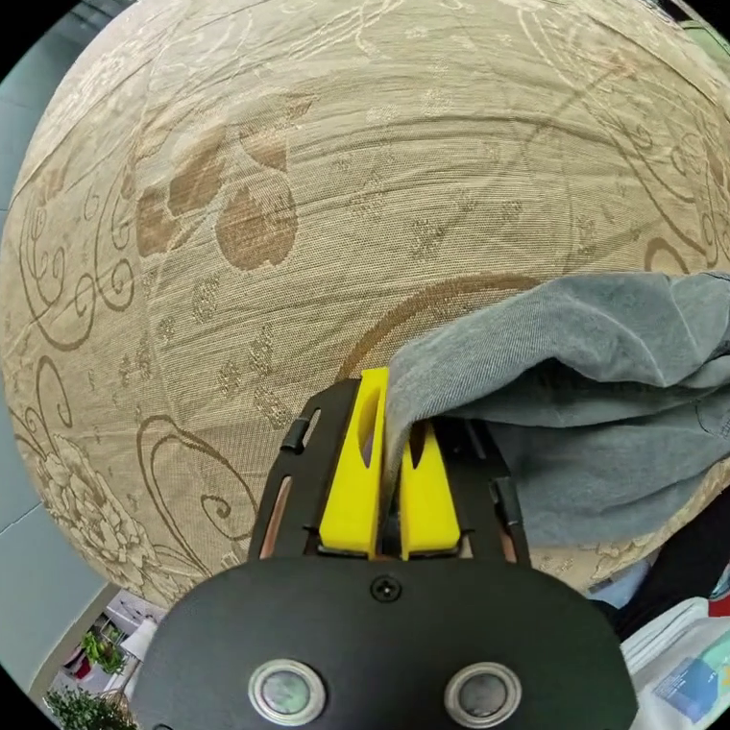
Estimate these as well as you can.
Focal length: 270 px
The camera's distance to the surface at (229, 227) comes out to one hundred seventy-nine millimetres.
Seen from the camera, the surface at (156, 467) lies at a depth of two hundred twenty millimetres.
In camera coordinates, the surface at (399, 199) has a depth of one hundred sixty-eight millimetres.
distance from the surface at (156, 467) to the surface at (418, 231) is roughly three hundred twenty-three millimetres
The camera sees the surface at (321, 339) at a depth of one hundred eighty-eight millimetres.
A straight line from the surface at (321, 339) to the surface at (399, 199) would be one hundred thirteen millimetres long.
